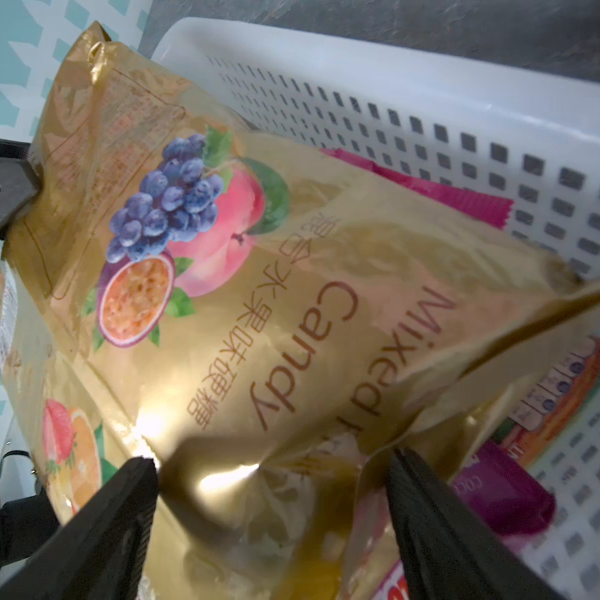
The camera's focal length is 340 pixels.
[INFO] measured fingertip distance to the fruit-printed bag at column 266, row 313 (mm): 45
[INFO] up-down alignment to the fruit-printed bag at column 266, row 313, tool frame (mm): up by 39
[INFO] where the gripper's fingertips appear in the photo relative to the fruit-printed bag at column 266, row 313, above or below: below
